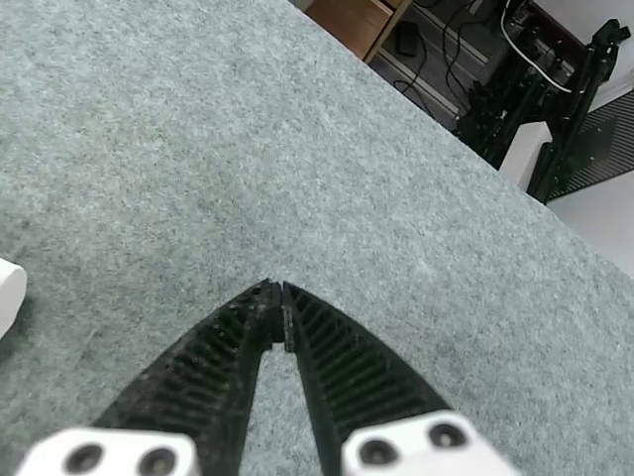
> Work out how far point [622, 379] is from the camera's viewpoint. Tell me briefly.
14 inches from the camera.
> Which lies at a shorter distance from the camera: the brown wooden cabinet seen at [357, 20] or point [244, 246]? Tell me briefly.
Point [244, 246] is the nearer one.
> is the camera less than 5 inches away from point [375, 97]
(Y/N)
N.
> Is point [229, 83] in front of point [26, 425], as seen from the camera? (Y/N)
N.
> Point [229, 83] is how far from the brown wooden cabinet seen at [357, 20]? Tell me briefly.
~38 inches
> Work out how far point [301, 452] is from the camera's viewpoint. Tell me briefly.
It's 10 inches away.
